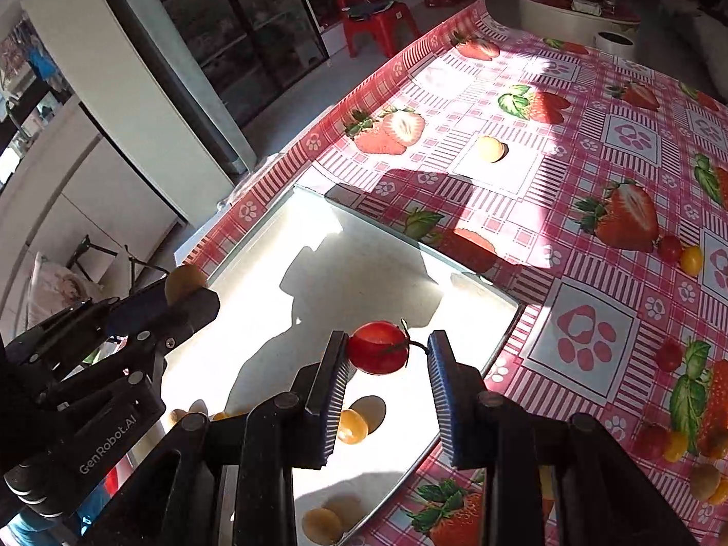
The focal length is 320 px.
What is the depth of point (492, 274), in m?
0.216
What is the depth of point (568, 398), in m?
0.159
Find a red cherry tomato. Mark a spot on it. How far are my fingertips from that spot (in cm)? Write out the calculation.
Where the fingertips would meet: at (388, 348), depth ~ 12.9 cm
Red cherry tomato: at (377, 347), depth ~ 11.2 cm
Forward = object depth - fingertip depth = 11.2 - 12.9 = -1.7 cm
Right of the fingertips ~ -0.4 cm
Down from the fingertips ~ -0.5 cm
Straight-line distance = sqrt(forward**2 + right**2 + down**2) = sqrt((-1.7)**2 + (-0.4)**2 + (-0.5)**2) = 1.8 cm
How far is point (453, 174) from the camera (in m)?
0.276
